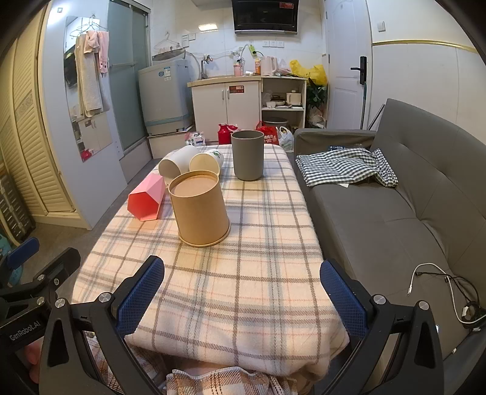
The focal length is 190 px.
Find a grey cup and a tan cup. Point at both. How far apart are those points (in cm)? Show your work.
Grey cup: at (247, 143), depth: about 36.4 cm
Tan cup: at (196, 195), depth: about 23.1 cm
Offset in the image plane: about 13.0 cm
Depth offset = 36.4 - 23.1 = 13.3 cm
Straight-line distance = sqrt(offset in the image plane^2 + depth offset^2) = sqrt(13.0^2 + 13.3^2) = 18.6 cm
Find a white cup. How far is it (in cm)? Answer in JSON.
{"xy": [211, 161], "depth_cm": 39.9}
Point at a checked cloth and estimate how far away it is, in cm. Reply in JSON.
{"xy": [351, 165], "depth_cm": 80.5}
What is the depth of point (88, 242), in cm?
92.7
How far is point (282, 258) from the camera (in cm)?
25.2
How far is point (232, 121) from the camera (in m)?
1.828
